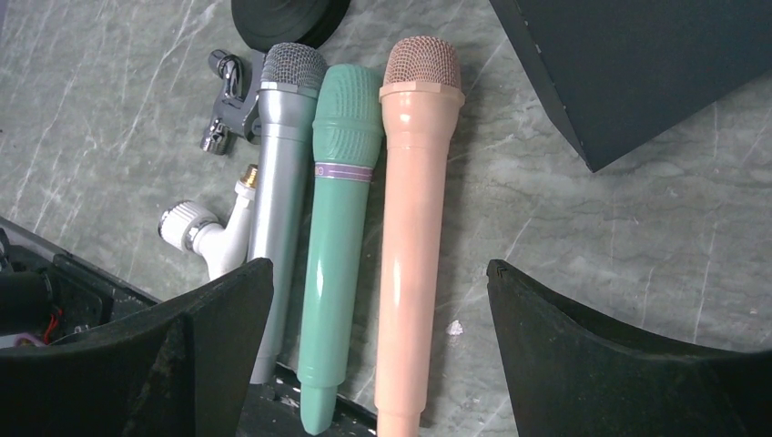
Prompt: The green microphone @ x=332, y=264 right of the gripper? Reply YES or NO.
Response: NO

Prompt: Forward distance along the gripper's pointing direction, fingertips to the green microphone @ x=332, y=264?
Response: ~53 mm

